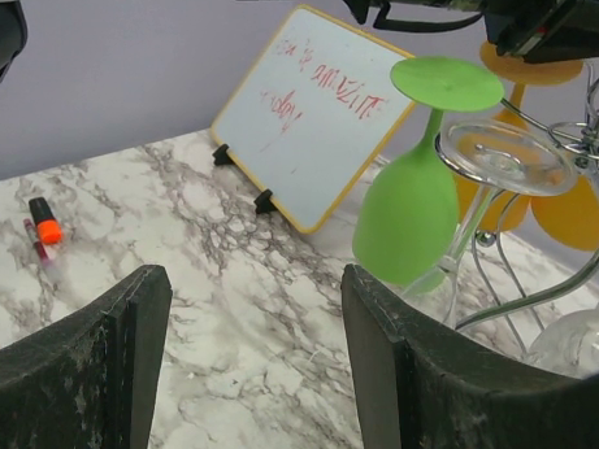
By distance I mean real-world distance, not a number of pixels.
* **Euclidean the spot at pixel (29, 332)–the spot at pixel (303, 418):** 314 millimeters.
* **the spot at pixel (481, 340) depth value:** 618 millimeters.
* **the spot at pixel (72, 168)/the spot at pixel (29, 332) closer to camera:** The spot at pixel (29, 332).
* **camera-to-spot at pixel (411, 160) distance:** 383 millimeters.
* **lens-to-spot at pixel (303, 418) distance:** 508 millimeters.
